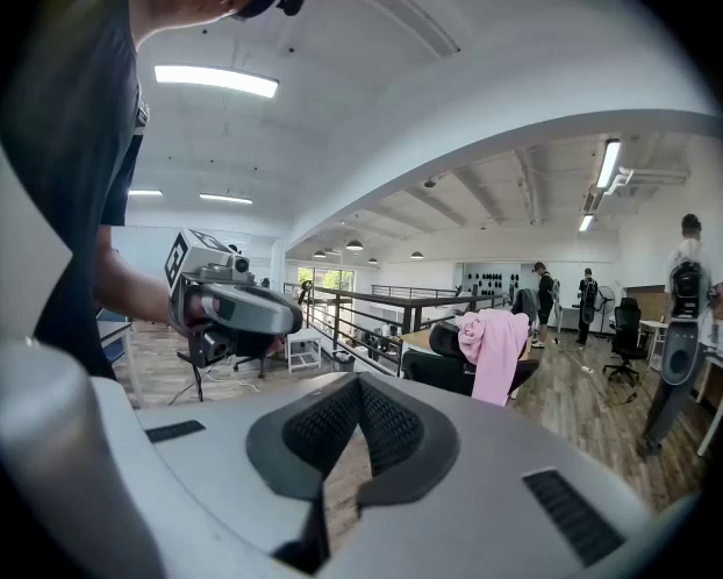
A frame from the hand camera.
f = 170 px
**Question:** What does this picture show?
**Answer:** A fisheye view from a gripper shows a bright, white-walled room with wooden flooring, a dark railing, desks, chairs and several people, one of them close by with a second gripper device at their hand.

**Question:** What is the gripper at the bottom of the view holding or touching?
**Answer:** It does not appear to be holding anything, as only the floor can be seen between its dark jaws.

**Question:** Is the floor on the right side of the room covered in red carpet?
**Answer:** No, the floor there has a wood-plank look.

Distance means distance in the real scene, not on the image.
**Question:** what is distance between pixel (495,381) and pixel (362,223)
**Answer:** roughly 20 ft

**Question:** How far from the camera would you say pixel (336,341) is?
**Answer:** roughly 8 ft

**Question:** What is the depth value of pixel (335,231)?
**Answer:** roughly 20 ft

